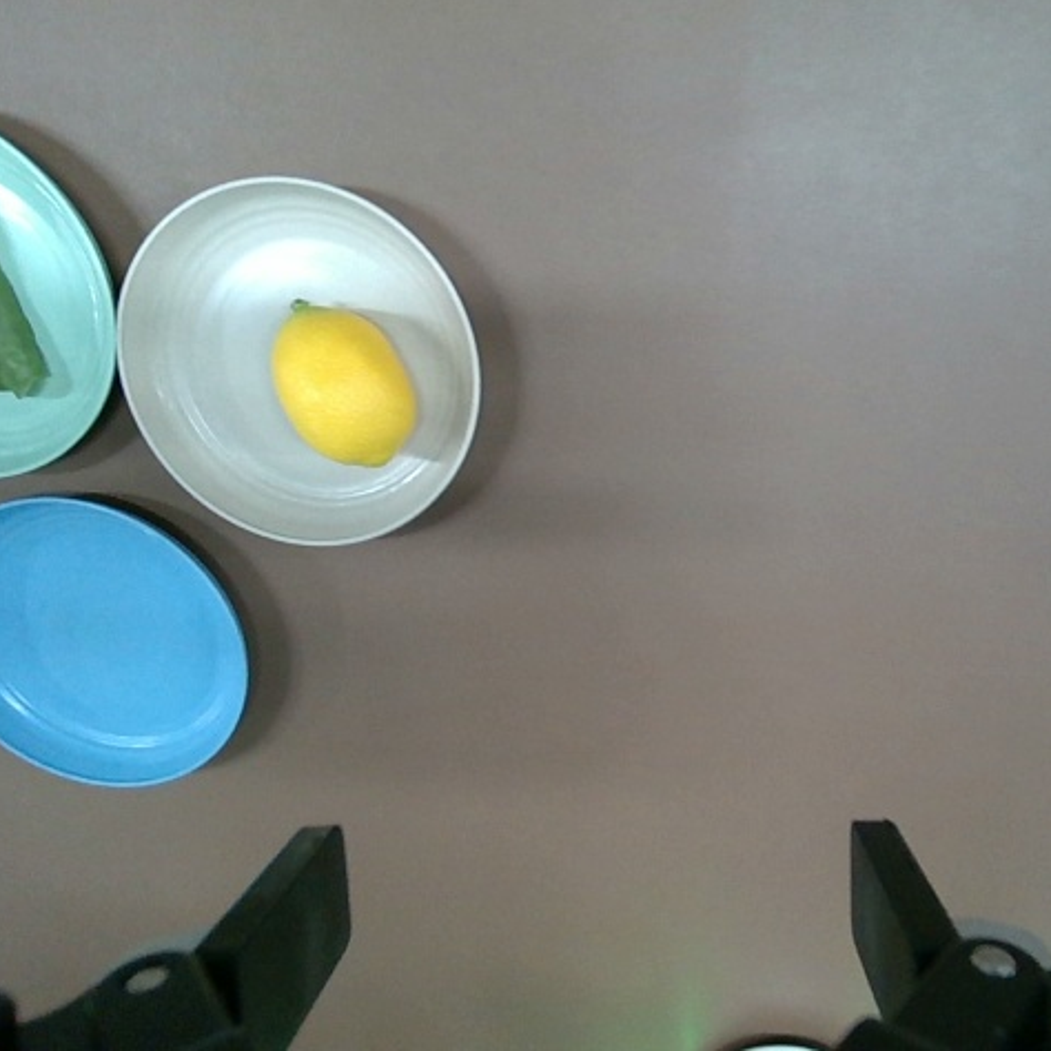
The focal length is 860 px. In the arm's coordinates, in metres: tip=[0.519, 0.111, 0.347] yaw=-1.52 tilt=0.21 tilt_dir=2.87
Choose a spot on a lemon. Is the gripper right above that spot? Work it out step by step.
Lemon: pixel (344, 386)
Going straight down, the gripper lands at: (672, 436)
Offset right in the picture ≈ -0.159 m
Offset up in the picture ≈ 0.041 m
Picture right, in the arm's axes = (cos(yaw), sin(yaw)) = (cos(-1.52), sin(-1.52)) = (0.051, -0.999)
Picture up, in the arm's axes = (-sin(yaw), cos(yaw)) = (0.999, 0.051)
Move = offset right · picture right + offset up · picture up = -0.159 · (0.051, -0.999) + 0.041 · (0.999, 0.051) = (0.033, 0.161) m
New position = tip + move = (0.519, 0.111) + (0.033, 0.161) = (0.552, 0.272) m
Length of the move = √(0.033² + 0.161²) = 0.164 m
Lined up (within 0.02 m)? 0.164 ≥ 0.02, so no
